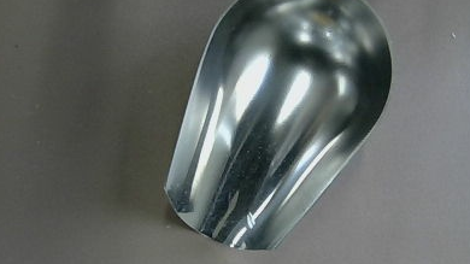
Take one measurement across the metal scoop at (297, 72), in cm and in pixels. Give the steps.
Real size ≈ 9.8 cm
Endpoints: (206, 44), (387, 101)
Size in pixels = √((387 - 206)² + (101 - 44)²) = 190 px
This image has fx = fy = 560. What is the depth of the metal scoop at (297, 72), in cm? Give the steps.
Depth = focal length · real size / size in pixels = 560 · 9.8 / 190 = 28.9 cm
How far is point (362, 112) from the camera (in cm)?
29.2
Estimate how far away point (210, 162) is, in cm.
29.8
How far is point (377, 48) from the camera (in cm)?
28.4
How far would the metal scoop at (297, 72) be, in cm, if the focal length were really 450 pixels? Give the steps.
Depth = focal length · real size / size in pixels = 450 · 9.8 / 190 = 23.2 cm
